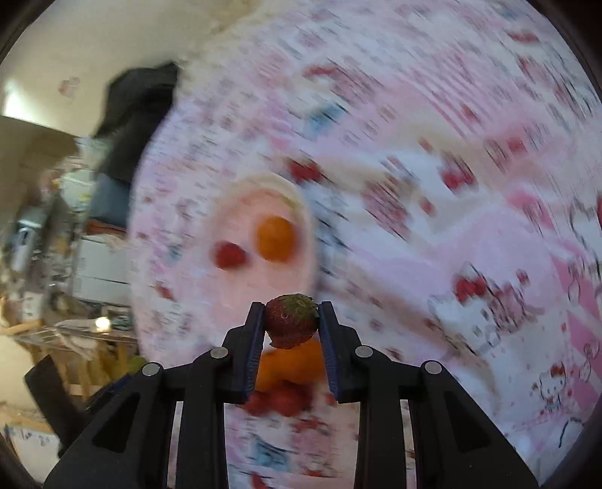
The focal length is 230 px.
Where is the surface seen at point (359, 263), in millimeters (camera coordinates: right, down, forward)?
(50, 10, 166)

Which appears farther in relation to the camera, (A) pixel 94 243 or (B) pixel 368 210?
(A) pixel 94 243

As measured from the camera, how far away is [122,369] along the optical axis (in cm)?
127.0

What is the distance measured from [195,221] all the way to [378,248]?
0.279 metres

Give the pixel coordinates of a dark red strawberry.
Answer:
[291,321]

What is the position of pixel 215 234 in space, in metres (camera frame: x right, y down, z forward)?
(-0.103, -0.021, 0.303)

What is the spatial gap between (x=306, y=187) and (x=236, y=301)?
154 millimetres

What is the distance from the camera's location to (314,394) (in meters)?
0.171

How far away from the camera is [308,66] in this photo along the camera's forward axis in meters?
0.250

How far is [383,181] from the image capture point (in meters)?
0.166

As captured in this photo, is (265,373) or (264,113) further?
(264,113)

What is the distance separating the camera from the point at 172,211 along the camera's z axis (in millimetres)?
414

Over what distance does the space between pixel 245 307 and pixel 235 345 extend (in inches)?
6.84

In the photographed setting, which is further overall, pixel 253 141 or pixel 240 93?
pixel 240 93

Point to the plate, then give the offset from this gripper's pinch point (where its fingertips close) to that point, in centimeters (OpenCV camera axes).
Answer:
(301, 202), offset (0.8, -7.9, 7.6)

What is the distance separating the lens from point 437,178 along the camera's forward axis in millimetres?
138

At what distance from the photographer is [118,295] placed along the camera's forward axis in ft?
6.569

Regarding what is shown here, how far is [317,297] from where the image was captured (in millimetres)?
197

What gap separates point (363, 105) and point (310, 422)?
0.293 metres
